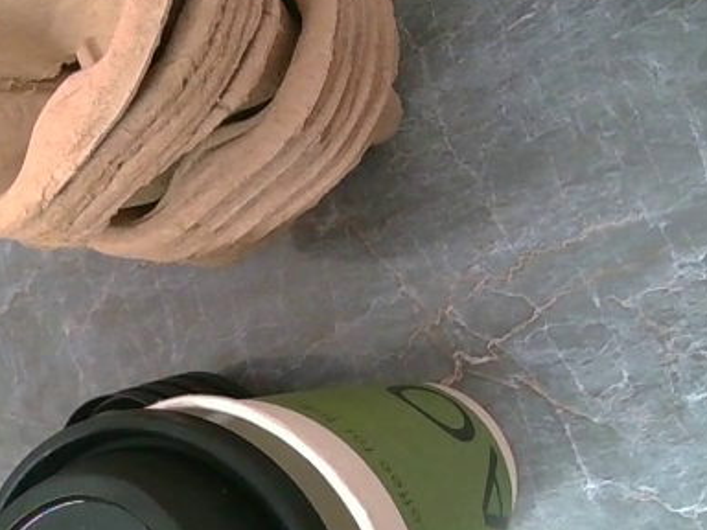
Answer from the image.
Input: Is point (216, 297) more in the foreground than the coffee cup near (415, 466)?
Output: no
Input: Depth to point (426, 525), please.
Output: 0.152 metres
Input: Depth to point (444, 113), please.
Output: 0.236 metres
